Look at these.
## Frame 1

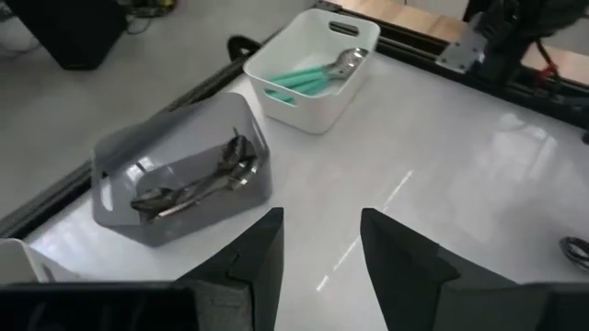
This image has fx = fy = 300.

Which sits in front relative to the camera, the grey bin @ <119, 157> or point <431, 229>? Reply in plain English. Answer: Between the grey bin @ <119, 157> and point <431, 229>, the one closer to the camera is point <431, 229>.
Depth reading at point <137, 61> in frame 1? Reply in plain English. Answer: By my estimate, point <137, 61> in frame 1 is 211.7 cm from the camera.
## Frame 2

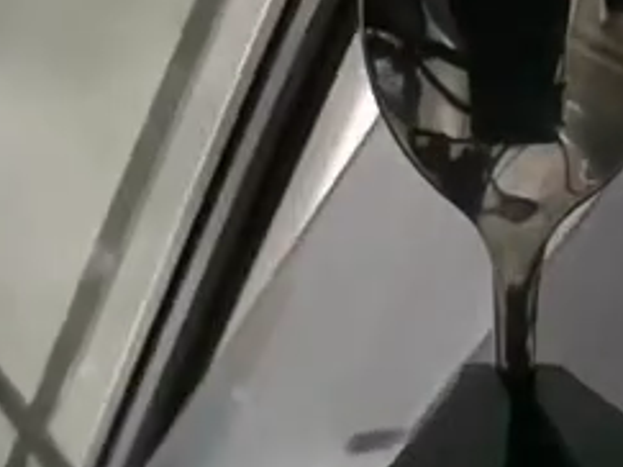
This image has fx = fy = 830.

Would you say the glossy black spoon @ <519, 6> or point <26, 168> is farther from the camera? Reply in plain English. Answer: From the camera's viewpoint, the farther of the glossy black spoon @ <519, 6> and point <26, 168> is point <26, 168>.
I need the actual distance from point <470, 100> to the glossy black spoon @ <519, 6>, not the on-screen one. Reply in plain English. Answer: A straight line from point <470, 100> to the glossy black spoon @ <519, 6> would be 1.2 cm long.
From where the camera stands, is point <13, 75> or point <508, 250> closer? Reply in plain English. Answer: Checking point <13, 75> against point <508, 250>, the one with less depth is point <508, 250>.
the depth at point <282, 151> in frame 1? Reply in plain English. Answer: The estimated depth of point <282, 151> in frame 1 from the camera is 43.7 cm.
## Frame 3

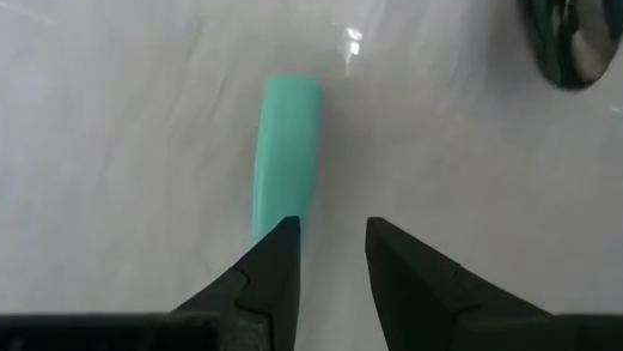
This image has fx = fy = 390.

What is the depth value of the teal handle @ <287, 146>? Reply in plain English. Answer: The distance from the camera to the teal handle @ <287, 146> is 11.6 cm.
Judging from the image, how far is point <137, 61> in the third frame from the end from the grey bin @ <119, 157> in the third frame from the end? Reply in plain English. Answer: The Euclidean distance from point <137, 61> in the third frame from the end to the grey bin @ <119, 157> in the third frame from the end measures 206.2 cm.
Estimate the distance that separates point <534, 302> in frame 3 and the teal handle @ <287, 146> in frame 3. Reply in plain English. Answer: Measured point to point, point <534, 302> in frame 3 and the teal handle @ <287, 146> in frame 3 are 11.4 cm apart.
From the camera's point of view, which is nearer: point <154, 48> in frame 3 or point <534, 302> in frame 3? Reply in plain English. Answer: Point <154, 48> in frame 3 and point <534, 302> in frame 3 differ in depth, and the closer of them is point <154, 48> in frame 3.
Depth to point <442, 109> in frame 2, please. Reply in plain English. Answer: The estimated depth of point <442, 109> in frame 2 from the camera is 9.7 cm.
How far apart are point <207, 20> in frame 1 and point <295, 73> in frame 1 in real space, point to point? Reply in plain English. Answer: Measured point to point, point <207, 20> in frame 1 and point <295, 73> in frame 1 are 227.3 cm apart.
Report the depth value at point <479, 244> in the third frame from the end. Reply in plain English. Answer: Point <479, 244> in the third frame from the end has a depth from the camera of 33.3 cm.
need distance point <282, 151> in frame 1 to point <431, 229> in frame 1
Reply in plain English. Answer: In the real scene, point <282, 151> in frame 1 and point <431, 229> in frame 1 are separated by 22.1 cm, point to point.
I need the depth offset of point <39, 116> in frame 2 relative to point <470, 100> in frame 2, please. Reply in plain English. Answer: The depth of point <39, 116> in frame 2 minus the depth of point <470, 100> in frame 2 comes out to 178.1 cm.
